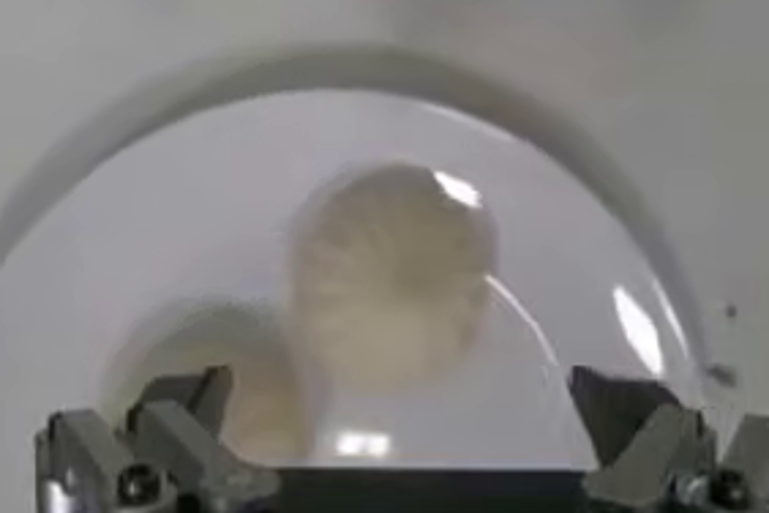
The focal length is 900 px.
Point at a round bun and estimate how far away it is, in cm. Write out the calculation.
Location: (391, 255)
Endpoints: (392, 167), (392, 388)
Span in pixels = 388 − 167 = 221 px
Actual span ≈ 9.1 cm
Distance = focal length × actual span ÷ span in pixels = 900 × 9.1 ÷ 221 = 37.1 cm
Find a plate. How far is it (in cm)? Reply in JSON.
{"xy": [162, 244], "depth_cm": 35.0}
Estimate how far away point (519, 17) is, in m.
0.39
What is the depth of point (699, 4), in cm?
40.4
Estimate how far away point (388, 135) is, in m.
0.36
